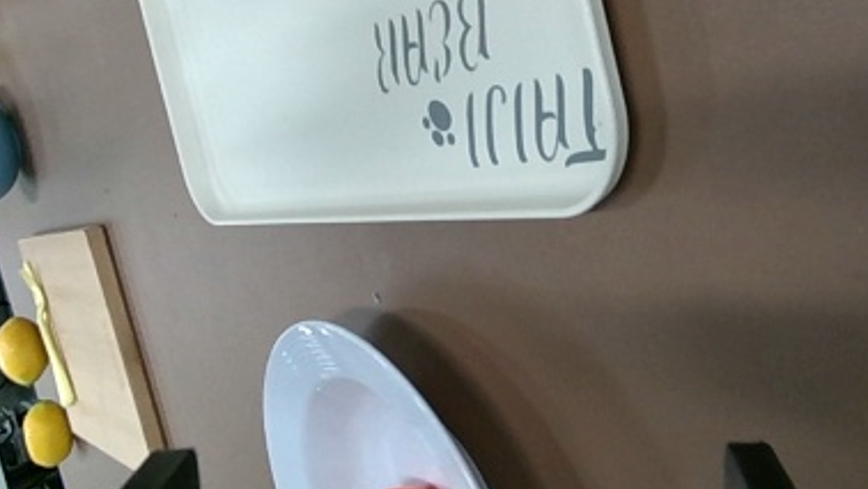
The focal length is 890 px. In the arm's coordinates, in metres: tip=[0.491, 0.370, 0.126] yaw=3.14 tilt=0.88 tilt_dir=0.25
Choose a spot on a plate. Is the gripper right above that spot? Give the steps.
Plate: pixel (352, 435)
Where the gripper would land: (832, 257)
Offset right in the image ~ -0.242 m
Offset up in the image ~ -0.180 m
Image right, in the arm's axes = (cos(yaw), sin(yaw)) = (cos(3.14), sin(3.14)) = (-1.000, 0.002)
Image up, in the arm's axes = (-sin(yaw), cos(yaw)) = (-0.002, -1.000)
Move = offset right * image right + offset up * image up = -0.242 * (-1.000, 0.002) + (-0.180) * (-0.002, -1.000) = (0.242, 0.180) m
New position = tip + move = (0.491, 0.370) + (0.242, 0.180) = (0.733, 0.550) m
Distance to move = sqrt(0.242**2 + 0.180**2) = 0.302 m
Lined up (within 0.02 m)? 0.302 >= 0.02, so no
